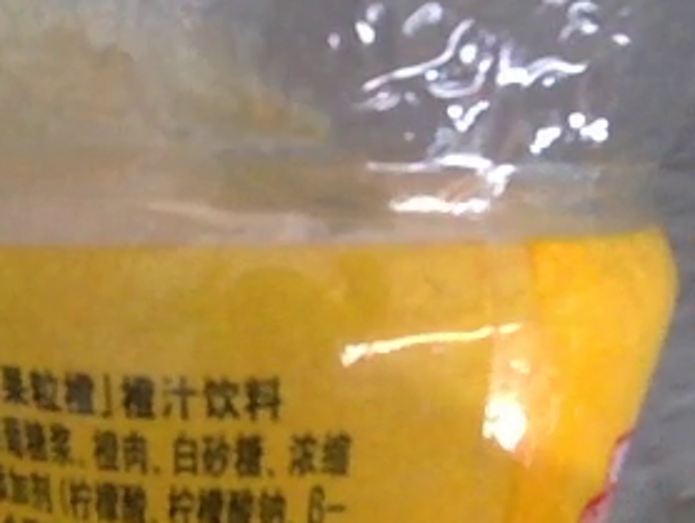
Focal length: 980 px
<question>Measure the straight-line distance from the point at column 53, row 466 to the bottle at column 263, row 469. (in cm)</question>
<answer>Somewhere around 1cm.</answer>
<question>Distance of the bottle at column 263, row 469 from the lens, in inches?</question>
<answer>I'd say 2in.</answer>
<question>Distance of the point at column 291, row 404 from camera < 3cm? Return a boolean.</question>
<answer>false</answer>
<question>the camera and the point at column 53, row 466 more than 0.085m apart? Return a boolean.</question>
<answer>false</answer>
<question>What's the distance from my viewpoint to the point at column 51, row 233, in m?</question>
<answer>The camera is 0.05m from the point at column 51, row 233.</answer>
